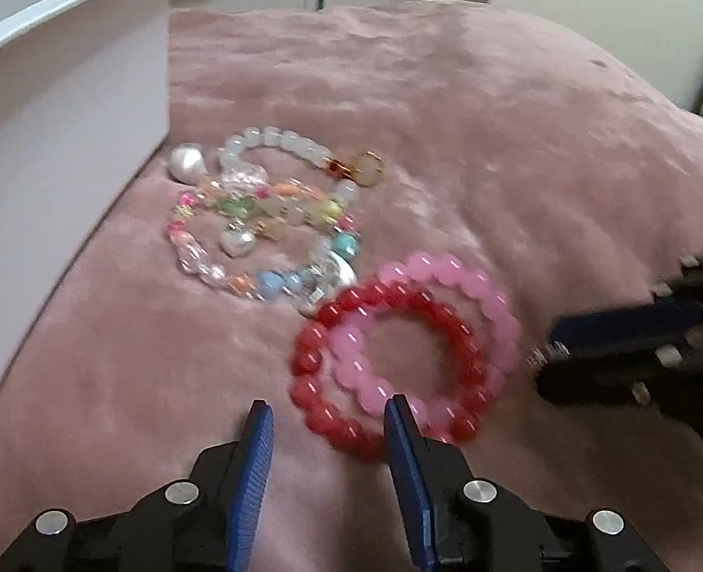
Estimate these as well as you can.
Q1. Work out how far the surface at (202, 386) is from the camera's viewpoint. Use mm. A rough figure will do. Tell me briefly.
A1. Maybe 121 mm.

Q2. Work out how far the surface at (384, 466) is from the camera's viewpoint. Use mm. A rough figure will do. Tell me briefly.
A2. Maybe 119 mm.

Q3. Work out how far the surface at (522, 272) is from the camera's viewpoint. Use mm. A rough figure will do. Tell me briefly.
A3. Maybe 184 mm.

